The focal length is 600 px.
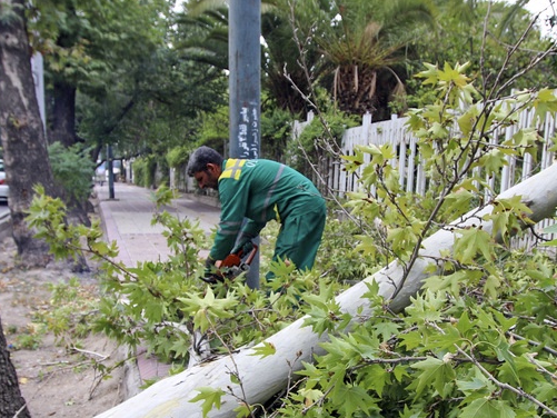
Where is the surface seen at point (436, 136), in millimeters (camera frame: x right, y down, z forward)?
(619, -278, 2359)

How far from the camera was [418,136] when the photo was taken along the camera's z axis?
8.06 feet

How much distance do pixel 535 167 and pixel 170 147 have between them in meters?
22.3

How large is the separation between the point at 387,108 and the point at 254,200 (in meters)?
11.5

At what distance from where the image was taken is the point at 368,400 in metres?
2.16

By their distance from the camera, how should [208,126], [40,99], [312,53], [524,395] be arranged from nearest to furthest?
[524,395] < [40,99] < [312,53] < [208,126]

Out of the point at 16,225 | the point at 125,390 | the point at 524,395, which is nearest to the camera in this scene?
the point at 524,395

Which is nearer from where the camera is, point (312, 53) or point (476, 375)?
point (476, 375)

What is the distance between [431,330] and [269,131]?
13.7m

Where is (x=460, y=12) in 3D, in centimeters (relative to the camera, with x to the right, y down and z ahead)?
(308, -326, 1036)

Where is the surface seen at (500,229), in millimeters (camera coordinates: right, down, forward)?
(818, 79, 2168)

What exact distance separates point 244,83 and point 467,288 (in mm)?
2108

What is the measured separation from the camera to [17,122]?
917 centimetres

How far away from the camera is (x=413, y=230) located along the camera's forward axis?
238cm

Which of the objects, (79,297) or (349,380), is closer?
(349,380)

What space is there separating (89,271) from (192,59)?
11.9m

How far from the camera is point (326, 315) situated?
232 cm

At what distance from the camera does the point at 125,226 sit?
13.5 meters

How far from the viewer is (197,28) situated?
62.3ft

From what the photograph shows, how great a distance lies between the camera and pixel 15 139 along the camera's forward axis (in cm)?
913

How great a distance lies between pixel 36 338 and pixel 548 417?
17.4ft

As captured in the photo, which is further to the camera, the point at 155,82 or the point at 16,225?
the point at 155,82

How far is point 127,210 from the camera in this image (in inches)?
735
